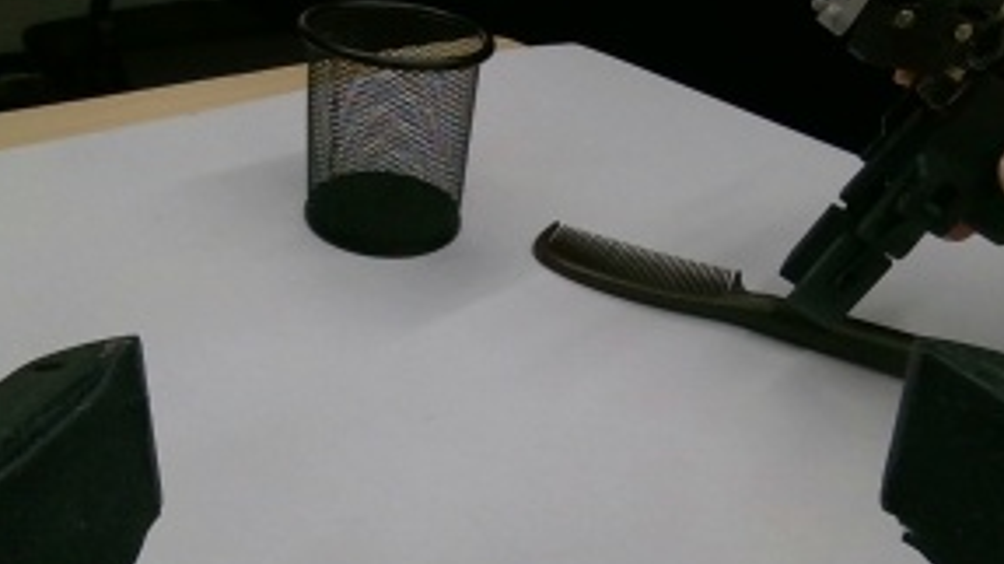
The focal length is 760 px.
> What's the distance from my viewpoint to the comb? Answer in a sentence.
I'd estimate 384 mm.
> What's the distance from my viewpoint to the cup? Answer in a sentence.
I'd estimate 348 mm.
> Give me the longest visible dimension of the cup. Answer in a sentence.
It comes to about 125 mm.
